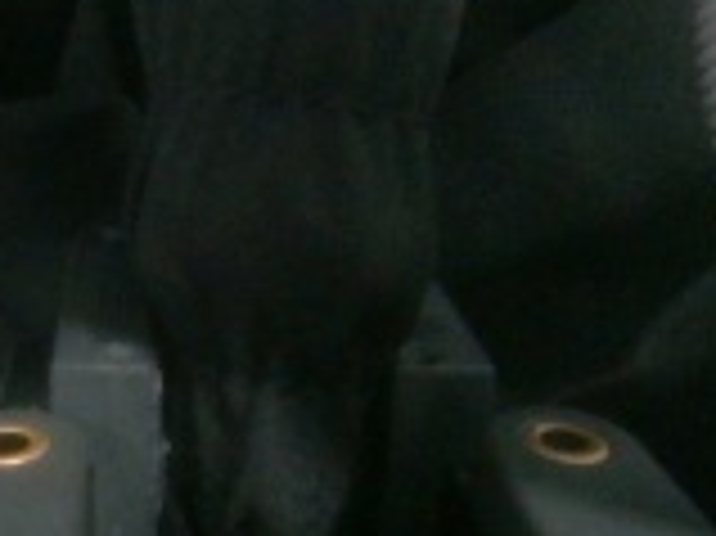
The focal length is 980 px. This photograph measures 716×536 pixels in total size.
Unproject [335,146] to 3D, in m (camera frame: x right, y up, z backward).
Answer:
(-0.002, 0.009, -0.071)

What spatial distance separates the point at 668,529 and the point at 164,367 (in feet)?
0.114

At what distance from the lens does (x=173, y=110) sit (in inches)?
2.77

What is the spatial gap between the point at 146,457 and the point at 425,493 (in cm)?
2.1

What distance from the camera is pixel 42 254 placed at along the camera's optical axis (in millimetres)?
93

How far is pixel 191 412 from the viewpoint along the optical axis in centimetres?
7.3

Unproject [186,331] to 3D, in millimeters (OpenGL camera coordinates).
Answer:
(-13, -5, -72)

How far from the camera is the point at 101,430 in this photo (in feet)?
0.227

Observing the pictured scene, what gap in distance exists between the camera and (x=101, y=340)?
0.072 metres

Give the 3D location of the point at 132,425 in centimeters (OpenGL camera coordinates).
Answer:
(-1.6, -1.1, -7.0)

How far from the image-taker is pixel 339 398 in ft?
0.247

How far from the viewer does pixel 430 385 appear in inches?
2.93

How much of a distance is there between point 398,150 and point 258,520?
2.9cm

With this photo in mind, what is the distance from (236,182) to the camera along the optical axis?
0.228 ft

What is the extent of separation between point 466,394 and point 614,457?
0.011 m

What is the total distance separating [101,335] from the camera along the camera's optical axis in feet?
0.240
